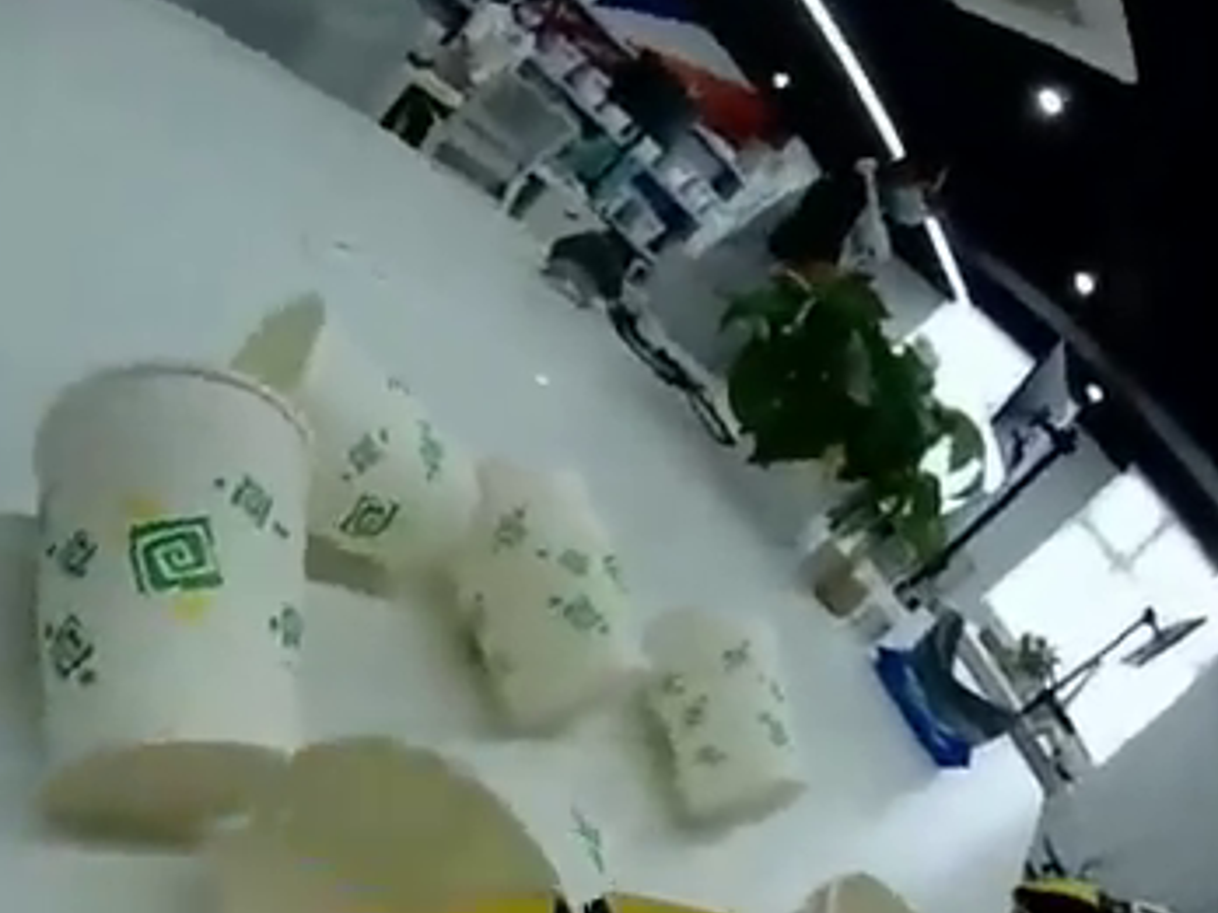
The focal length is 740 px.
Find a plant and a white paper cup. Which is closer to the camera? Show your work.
Plant: at (827, 390), depth ≈ 75.1 cm
White paper cup: at (712, 690), depth ≈ 29.7 cm
Comparison: 29.7 < 75.1
Closer to the camera: white paper cup
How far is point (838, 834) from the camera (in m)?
0.412
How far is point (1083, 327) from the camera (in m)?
4.316
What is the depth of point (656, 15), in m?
4.676
